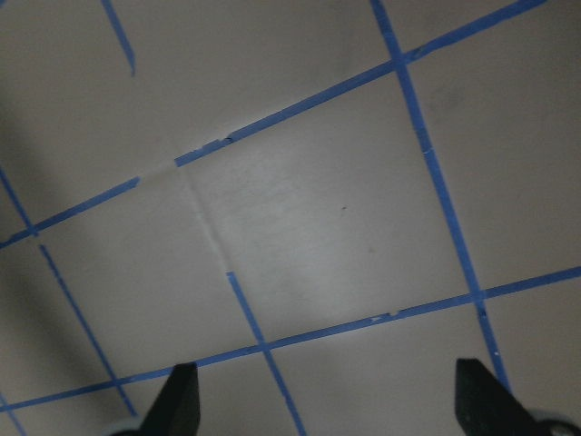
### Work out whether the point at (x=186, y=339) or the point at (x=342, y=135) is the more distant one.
The point at (x=186, y=339)

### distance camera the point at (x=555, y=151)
Roughly 14.4 inches

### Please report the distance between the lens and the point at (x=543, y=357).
Roughly 16.9 inches

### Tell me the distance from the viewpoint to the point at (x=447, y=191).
Roughly 15.8 inches

